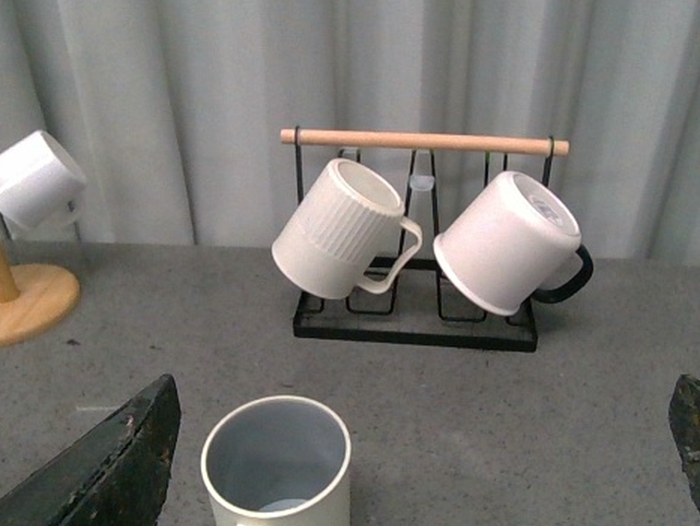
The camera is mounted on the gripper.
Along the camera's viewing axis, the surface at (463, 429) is 46.5 cm out.
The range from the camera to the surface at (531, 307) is 58.1 cm.
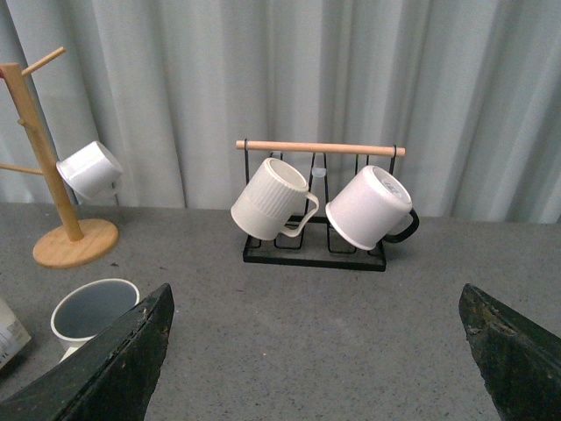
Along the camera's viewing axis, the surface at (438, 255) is 57.8 cm out.
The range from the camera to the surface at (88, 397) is 6.2 cm.
